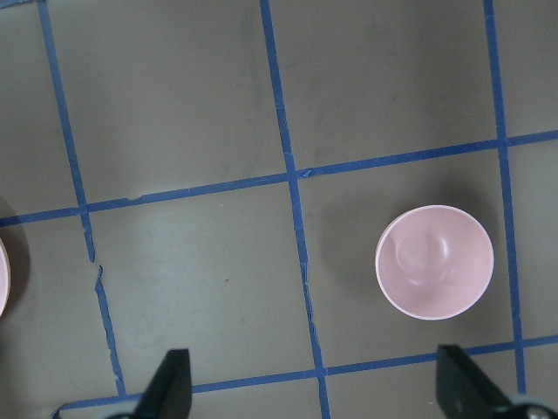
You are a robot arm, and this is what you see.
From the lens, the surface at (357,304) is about 471 millimetres away.
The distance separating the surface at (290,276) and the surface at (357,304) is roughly 84 millimetres.
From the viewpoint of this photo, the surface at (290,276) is 468 millimetres away.
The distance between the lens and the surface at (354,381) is 482 millimetres.
